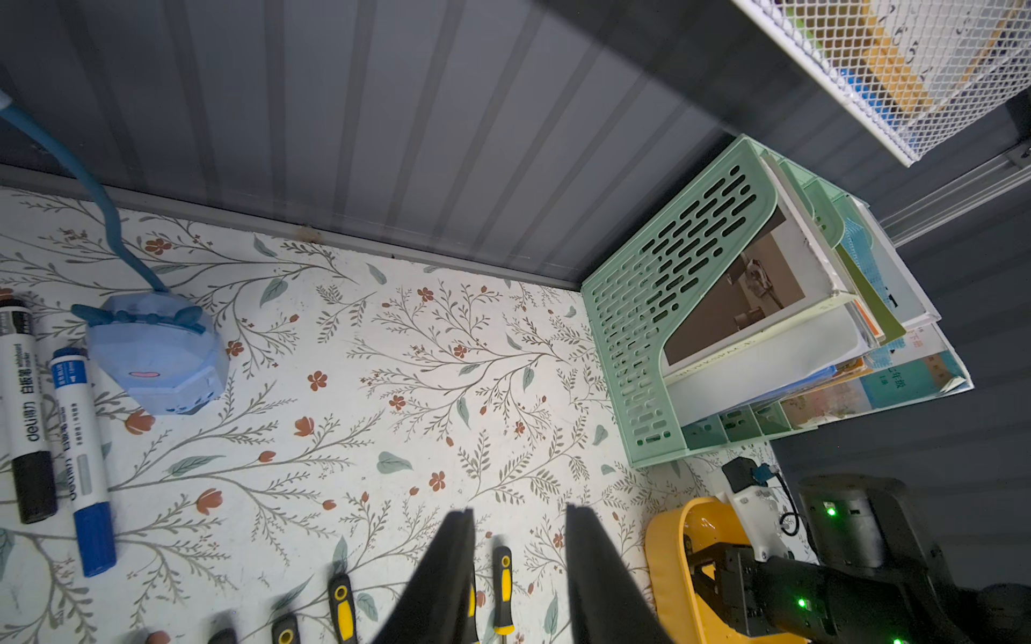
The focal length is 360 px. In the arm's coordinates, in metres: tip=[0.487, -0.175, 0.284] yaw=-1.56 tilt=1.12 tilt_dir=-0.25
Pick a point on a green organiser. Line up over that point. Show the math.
Green organiser: at (660, 273)
Where the gripper would land: (362, 562)
Gap right in the picture ≈ 0.260 m
Gap up in the picture ≈ 0.271 m
Picture right, in the arm's axes = (cos(yaw), sin(yaw)) = (cos(-1.56), sin(-1.56)) = (0.011, -1.000)
Picture up, in the arm's axes = (-sin(yaw), cos(yaw)) = (1.000, 0.011)
Move = gap right × picture right + gap up × picture up = 0.260 × (0.011, -1.000) + 0.271 × (1.000, 0.011) = (0.274, -0.257) m
Goal = tip + move = (0.487, -0.175) + (0.274, -0.257) = (0.761, -0.432) m
Distance to move = √(0.274² + (-0.257)²) = 0.376 m
Lined up to begin with (within 0.02 m)? 0.376 ≥ 0.02, so no
